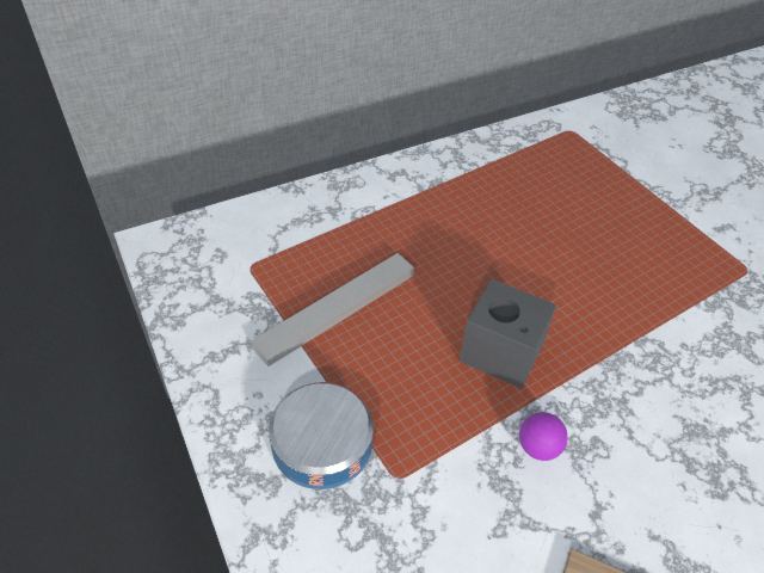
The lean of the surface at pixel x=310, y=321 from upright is 89 degrees.
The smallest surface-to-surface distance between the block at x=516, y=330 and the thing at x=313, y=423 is 108 millimetres.
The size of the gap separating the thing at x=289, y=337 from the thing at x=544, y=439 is 193 millimetres.
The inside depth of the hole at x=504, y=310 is 14 millimetres.
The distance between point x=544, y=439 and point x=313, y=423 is 188 millimetres.
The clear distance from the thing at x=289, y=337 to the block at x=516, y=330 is 86 millimetres.
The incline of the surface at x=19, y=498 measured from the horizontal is 0 degrees.
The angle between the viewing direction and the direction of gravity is 40 degrees.
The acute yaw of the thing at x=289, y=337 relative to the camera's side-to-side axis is 40 degrees.
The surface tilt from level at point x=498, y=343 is 90 degrees.
